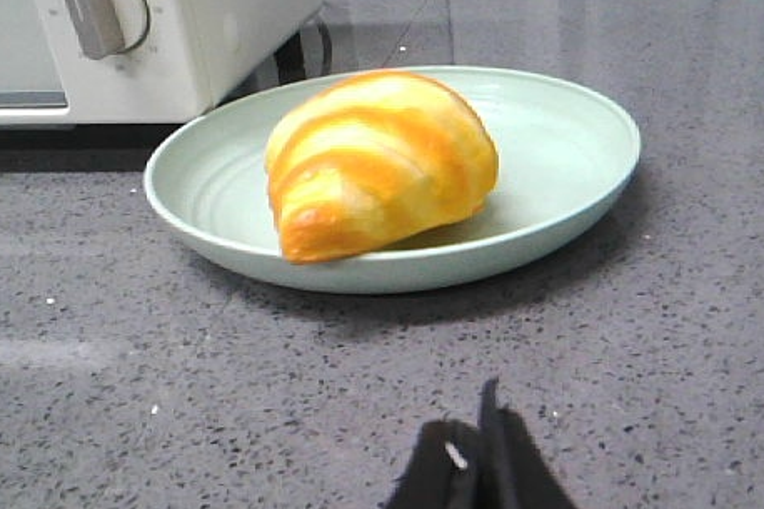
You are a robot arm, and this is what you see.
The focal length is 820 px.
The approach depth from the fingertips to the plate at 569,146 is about 26 cm.
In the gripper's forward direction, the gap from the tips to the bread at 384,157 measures 15 cm.
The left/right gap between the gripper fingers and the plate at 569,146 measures 4 cm to the right.
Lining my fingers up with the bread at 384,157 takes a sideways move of 3 cm to the left.
